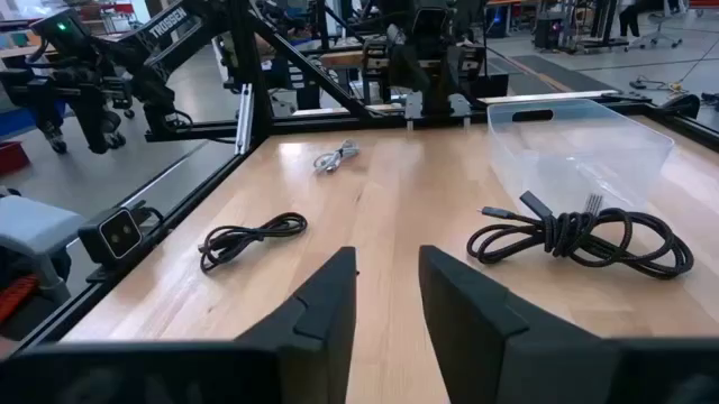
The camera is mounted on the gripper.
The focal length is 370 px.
distance from camera to the spot at (545, 315)? Answer in inches. Answer in a sentence.
=> From the lens, the spot at (545, 315) is about 2.6 inches away.
distance from camera to the spot at (261, 275)? Answer in inches. Answer in a sentence.
=> From the lens, the spot at (261, 275) is about 14.2 inches away.
distance from camera to the spot at (665, 199)? Answer in inches. Answer in a sentence.
=> From the lens, the spot at (665, 199) is about 16.1 inches away.
distance from camera to the spot at (117, 182)? Answer in inches. Answer in a sentence.
=> From the lens, the spot at (117, 182) is about 95.0 inches away.
distance from camera to the spot at (262, 312)? Answer in inches. Answer in a sentence.
=> From the lens, the spot at (262, 312) is about 12.5 inches away.
